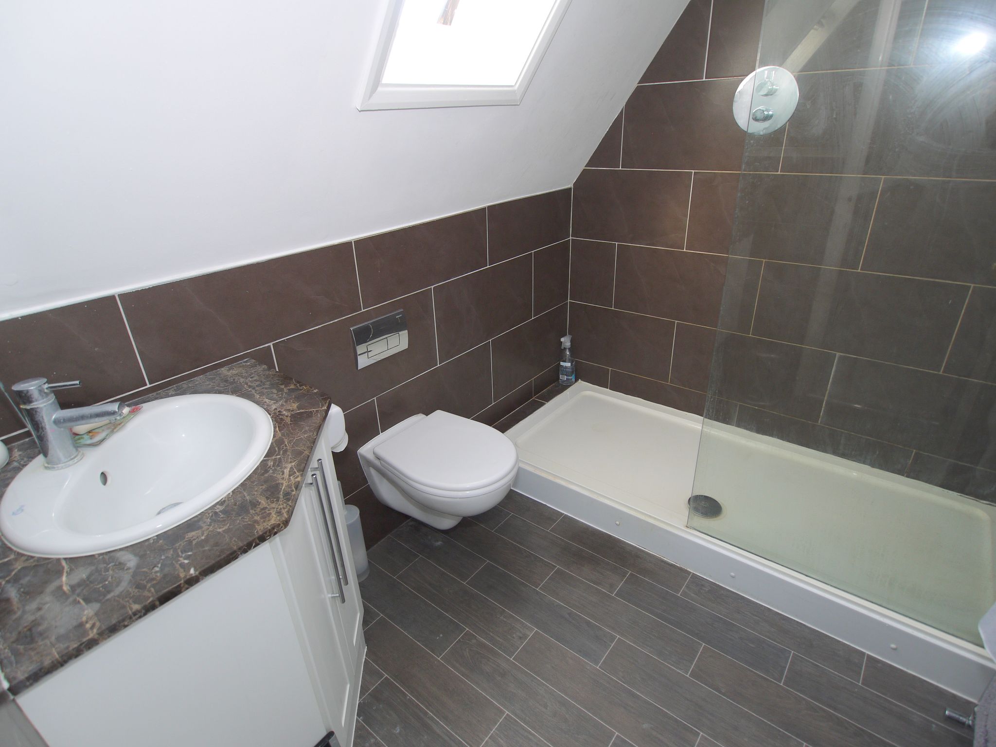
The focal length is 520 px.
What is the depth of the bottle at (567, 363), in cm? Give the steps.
Edges: (567, 334), (567, 385)
Real span ≈ 25.4 cm
Span in pixels = 385 − 334 = 51 px
Distance from the camera = focal length × real span ÷ span in pixels = 520 × 25.4 ÷ 51 = 259.0 cm
